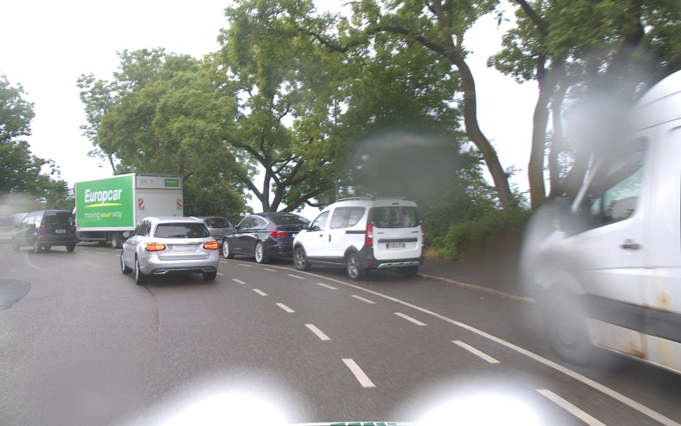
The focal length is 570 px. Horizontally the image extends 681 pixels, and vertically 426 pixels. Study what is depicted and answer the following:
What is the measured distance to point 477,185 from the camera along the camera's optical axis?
18697 millimetres

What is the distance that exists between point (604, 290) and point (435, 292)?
6063mm

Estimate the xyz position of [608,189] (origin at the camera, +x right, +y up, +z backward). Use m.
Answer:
(2.40, 0.18, -5.24)

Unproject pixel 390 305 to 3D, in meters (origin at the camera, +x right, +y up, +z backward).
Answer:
(0.76, -1.55, -9.69)

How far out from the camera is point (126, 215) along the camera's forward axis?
2714cm

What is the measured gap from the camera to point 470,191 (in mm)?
18564

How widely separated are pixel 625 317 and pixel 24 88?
45.3 meters

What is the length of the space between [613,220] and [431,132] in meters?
18.0

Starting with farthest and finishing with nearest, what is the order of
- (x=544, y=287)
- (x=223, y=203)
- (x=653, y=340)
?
(x=223, y=203), (x=544, y=287), (x=653, y=340)

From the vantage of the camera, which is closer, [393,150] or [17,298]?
[17,298]

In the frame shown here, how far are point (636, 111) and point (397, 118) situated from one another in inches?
575

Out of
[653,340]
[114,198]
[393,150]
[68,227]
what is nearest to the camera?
[653,340]

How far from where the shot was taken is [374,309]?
9303 millimetres

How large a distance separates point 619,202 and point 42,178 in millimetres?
44871

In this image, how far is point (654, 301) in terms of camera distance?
15.1 ft

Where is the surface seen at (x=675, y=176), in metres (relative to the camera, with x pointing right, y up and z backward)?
(2.52, 0.24, -4.38)

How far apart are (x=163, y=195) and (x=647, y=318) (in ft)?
83.8

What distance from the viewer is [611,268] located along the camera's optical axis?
5.11m

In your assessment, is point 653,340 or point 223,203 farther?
point 223,203

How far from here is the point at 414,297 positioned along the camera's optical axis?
10.6m

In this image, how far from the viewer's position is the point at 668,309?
446cm

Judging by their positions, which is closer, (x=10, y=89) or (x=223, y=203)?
(x=223, y=203)

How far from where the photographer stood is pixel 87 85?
45.2 m
